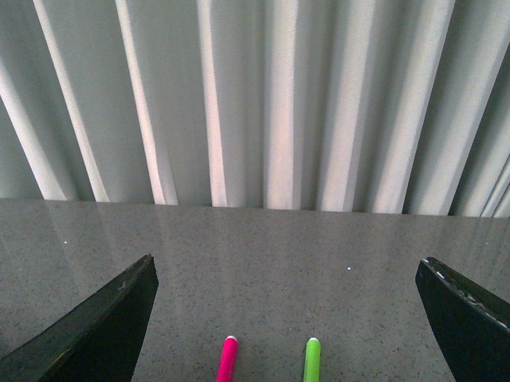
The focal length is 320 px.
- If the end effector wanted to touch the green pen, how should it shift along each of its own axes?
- Should be 0.055 meters to the right, 0.262 meters down and 0.136 meters forward.
